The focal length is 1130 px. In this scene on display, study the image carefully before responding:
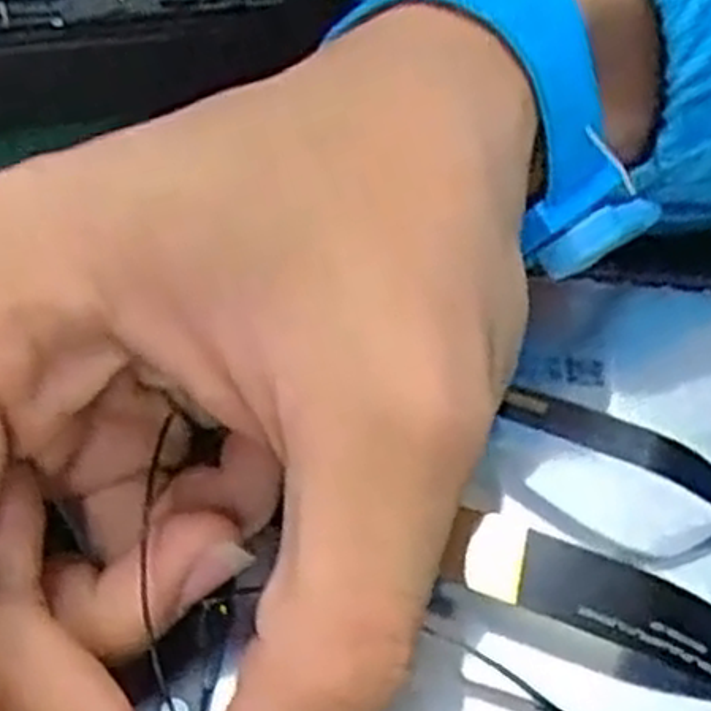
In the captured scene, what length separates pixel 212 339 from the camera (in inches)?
5.99

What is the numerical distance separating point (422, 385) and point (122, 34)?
17.7 centimetres

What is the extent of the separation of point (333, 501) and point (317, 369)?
1.8 cm

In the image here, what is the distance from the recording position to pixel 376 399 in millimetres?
149

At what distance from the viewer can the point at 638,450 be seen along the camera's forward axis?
0.654 ft

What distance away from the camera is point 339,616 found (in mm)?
145

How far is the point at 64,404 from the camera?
0.483 feet

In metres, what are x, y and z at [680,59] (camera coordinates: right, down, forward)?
(0.059, -0.054, 0.217)

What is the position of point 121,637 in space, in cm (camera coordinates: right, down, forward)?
(-3.6, 4.3, 16.6)

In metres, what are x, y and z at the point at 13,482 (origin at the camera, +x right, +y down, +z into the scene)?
(-0.047, 0.018, 0.153)

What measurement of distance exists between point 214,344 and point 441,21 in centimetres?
7.3

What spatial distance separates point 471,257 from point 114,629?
0.077 metres

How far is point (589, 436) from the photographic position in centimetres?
20.2

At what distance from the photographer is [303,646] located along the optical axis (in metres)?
0.144

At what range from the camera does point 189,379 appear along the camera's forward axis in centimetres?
15.3

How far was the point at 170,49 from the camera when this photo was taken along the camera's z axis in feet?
0.981

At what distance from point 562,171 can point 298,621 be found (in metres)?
0.099

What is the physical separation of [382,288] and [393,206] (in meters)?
0.014
